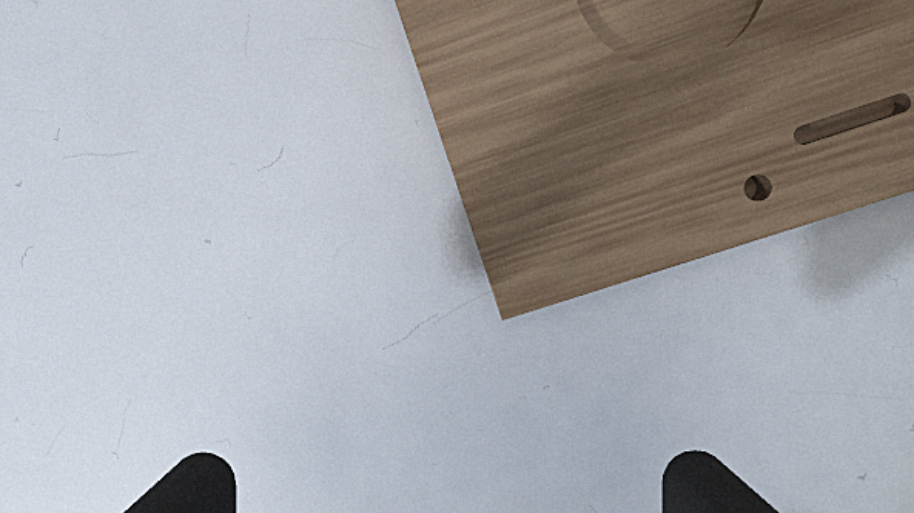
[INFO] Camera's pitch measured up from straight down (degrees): 7
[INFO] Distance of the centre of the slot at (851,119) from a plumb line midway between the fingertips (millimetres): 131
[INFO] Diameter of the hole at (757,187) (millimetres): 7
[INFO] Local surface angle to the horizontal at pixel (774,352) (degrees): 0
